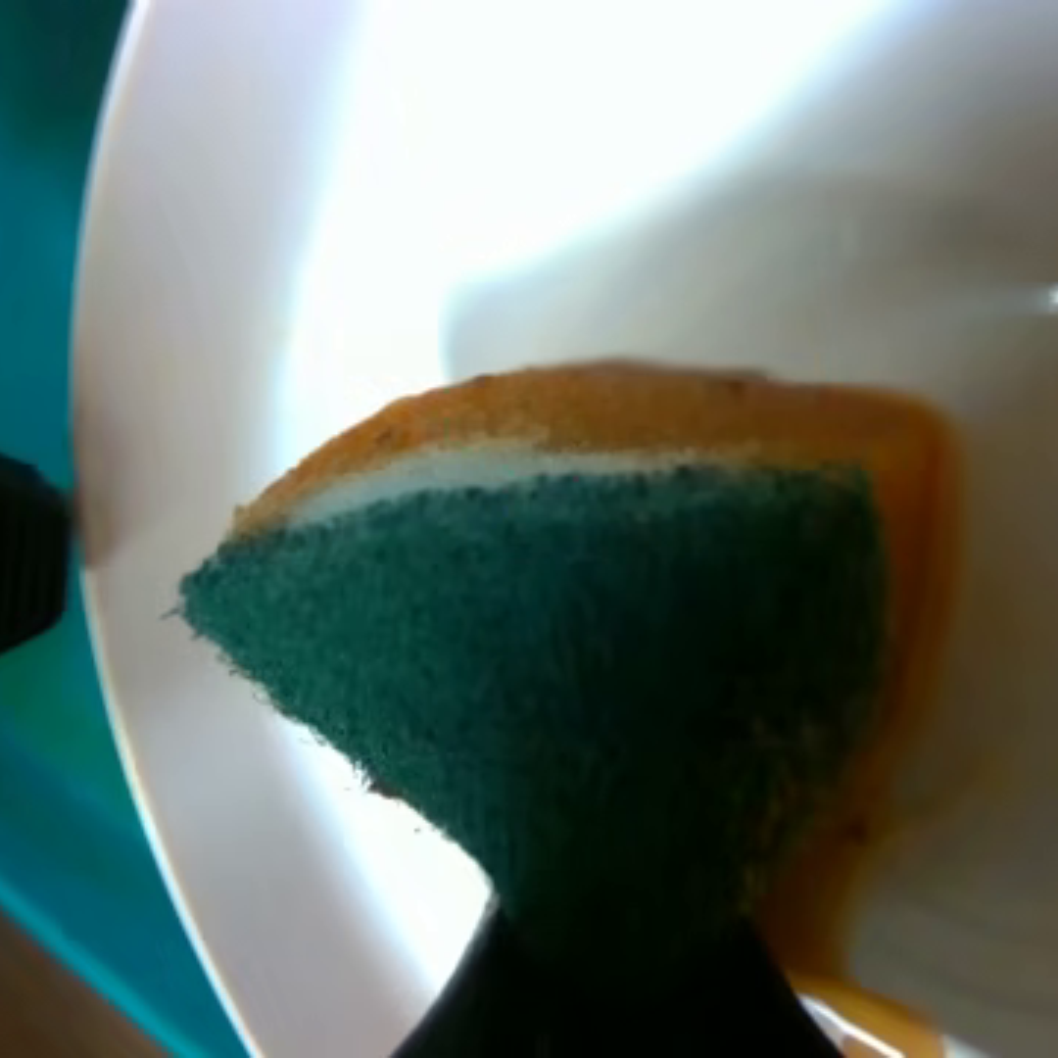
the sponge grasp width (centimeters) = 4.5
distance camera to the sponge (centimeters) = 6.1
